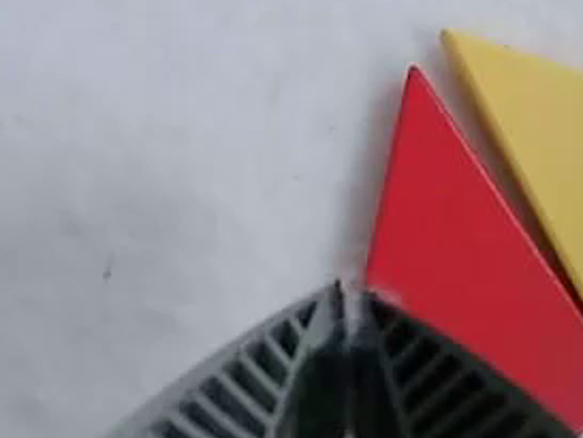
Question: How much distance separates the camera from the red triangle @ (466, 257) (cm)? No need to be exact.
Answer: 16 cm

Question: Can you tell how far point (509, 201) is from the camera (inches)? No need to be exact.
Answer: 7 in

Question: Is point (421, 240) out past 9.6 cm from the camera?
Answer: yes

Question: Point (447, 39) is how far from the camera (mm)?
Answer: 167 mm

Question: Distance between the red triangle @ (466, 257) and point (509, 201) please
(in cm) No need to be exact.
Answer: 2 cm

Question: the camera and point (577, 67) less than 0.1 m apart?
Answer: no

